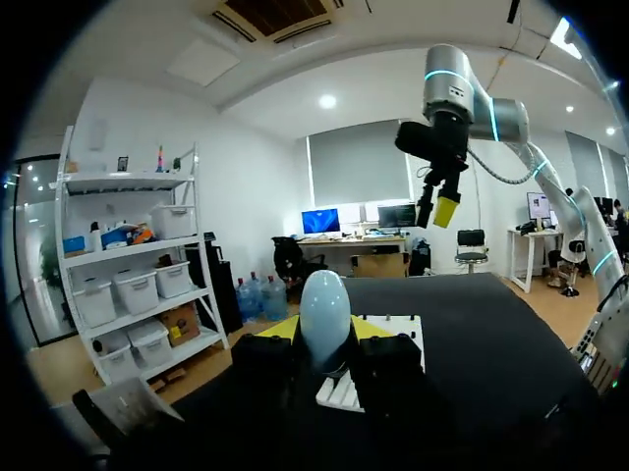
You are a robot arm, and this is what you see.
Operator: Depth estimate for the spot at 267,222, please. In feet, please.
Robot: approx. 9.1 ft
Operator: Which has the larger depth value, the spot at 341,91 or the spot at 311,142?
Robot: the spot at 311,142
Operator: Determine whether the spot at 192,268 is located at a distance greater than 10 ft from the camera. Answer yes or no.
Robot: no
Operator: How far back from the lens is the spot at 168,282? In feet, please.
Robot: approx. 3.7 ft
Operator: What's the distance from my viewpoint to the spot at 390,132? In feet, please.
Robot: approx. 8.9 ft
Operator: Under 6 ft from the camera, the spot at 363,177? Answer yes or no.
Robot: no
